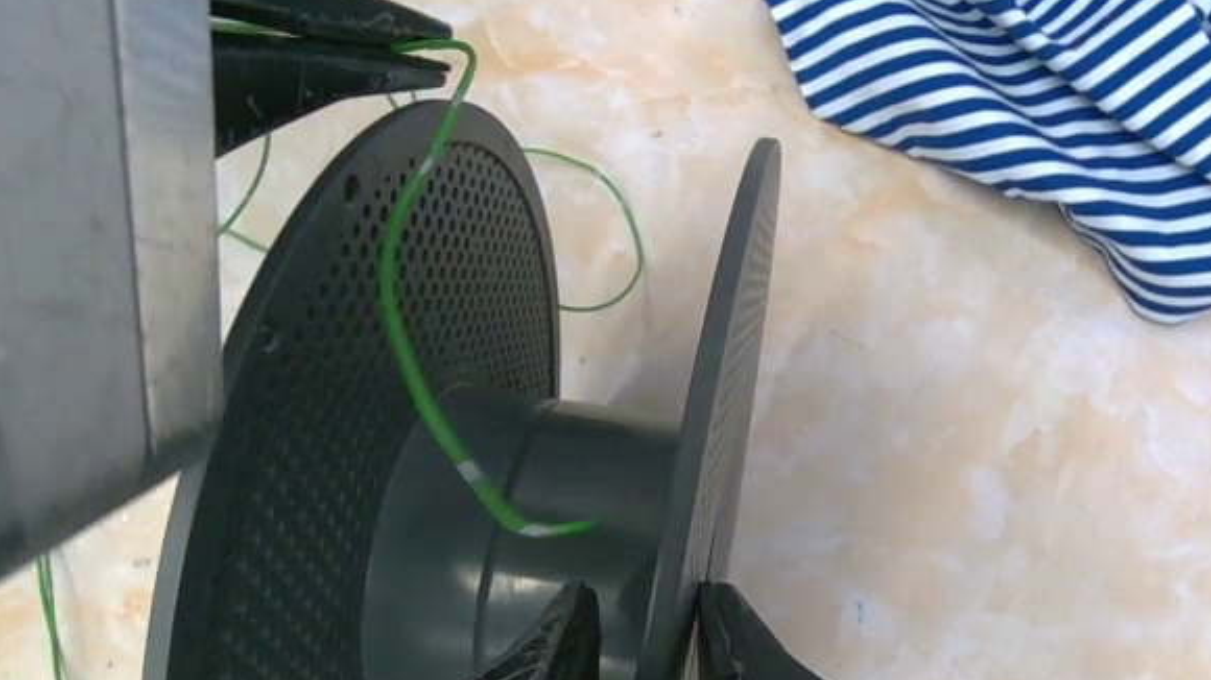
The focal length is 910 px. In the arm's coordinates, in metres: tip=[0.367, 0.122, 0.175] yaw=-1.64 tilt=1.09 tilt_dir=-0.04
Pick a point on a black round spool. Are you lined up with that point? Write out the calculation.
Black round spool: at (345, 580)
Where the gripper would land, going straight down: (650, 601)
Error right in the image: about -0.056 m
Error up in the image: about 0.005 m
Image right, in the arm's axes = (cos(yaw), sin(yaw)) = (cos(-1.64), sin(-1.64)) = (-0.069, -0.998)
Image up, in the arm's axes = (-sin(yaw), cos(yaw)) = (0.998, -0.069)
Move = error right * image right + error up * image up = -0.056 * (-0.069, -0.998) + 0.005 * (0.998, -0.069) = (0.009, 0.056) m
Goal = tip + move = (0.367, 0.122) + (0.009, 0.056) = (0.376, 0.178) m
Length of the move = sqrt(0.009^2 + 0.056^2) = 0.057 m
Lined up (within 0.02 m)? 0.057 >= 0.02, so no
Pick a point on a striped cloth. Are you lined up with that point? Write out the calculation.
Striped cloth: at (1199, 105)
Where the gripper would land, going straight down: (650, 601)
Error right in the image: about 0.163 m
Error up in the image: about 0.163 m
Image right, in the arm's axes = (cos(yaw), sin(yaw)) = (cos(-1.64), sin(-1.64)) = (-0.069, -0.998)
Image up, in the arm's axes = (-sin(yaw), cos(yaw)) = (0.998, -0.069)
Move = error right * image right + error up * image up = 0.163 * (-0.069, -0.998) + 0.163 * (0.998, -0.069) = (0.151, -0.174) m
Goal = tip + move = (0.367, 0.122) + (0.151, -0.174) = (0.518, -0.052) m
Length of the move = sqrt(0.151^2 + (-0.174)^2) = 0.230 m
Lined up (within 0.02 m)? 0.230 >= 0.02, so no
